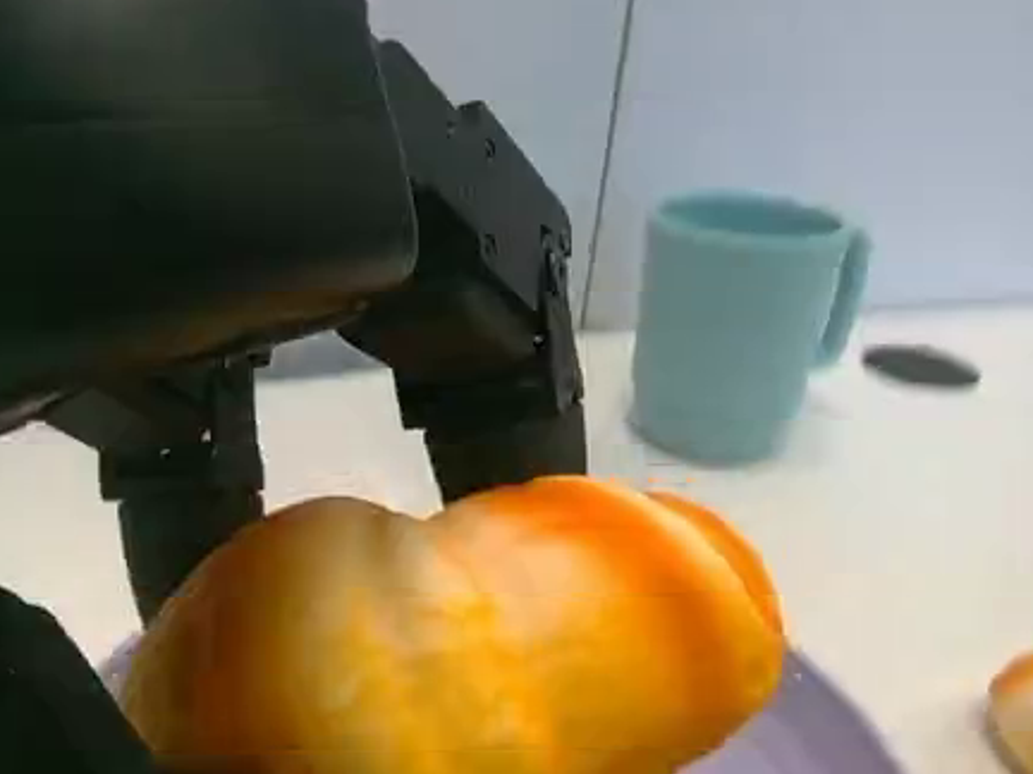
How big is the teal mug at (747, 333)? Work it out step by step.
Real span ≈ 10.3 cm
Endpoints: (734, 465), (762, 196)
Apparent span = √((762 - 734)² + (465 - 196)²) = 270 px
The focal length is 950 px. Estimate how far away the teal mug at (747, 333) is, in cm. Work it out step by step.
Depth = focal length · real span / apparent span = 950 · 10.3 / 270 = 36.2 cm
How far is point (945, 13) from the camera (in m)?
0.406
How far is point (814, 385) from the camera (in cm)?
44.2
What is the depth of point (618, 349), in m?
0.471
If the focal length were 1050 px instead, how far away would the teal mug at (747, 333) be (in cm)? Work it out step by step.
Depth = focal length · real span / apparent span = 1050 · 10.3 / 270 = 40.1 cm
